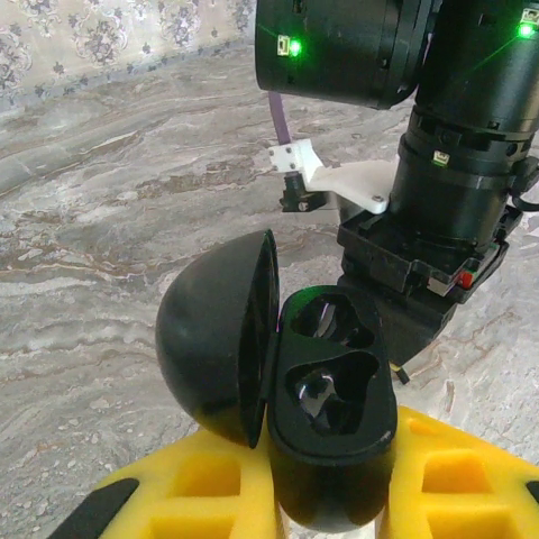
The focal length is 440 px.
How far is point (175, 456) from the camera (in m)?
0.068
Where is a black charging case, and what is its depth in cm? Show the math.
Pixel: (308, 367)
Edges: (189, 265), (391, 469)
Size in pixels = √((391 − 189)² + (469 − 265)²) = 287 px
Actual size ≈ 4.5 cm
Distance from the camera = focal length × actual size / size in pixels = 440 × 4.5 / 287 = 6.9 cm
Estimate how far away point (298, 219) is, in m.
0.402
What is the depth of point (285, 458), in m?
0.061
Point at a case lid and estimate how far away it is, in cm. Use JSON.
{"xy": [218, 314], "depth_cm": 6.3}
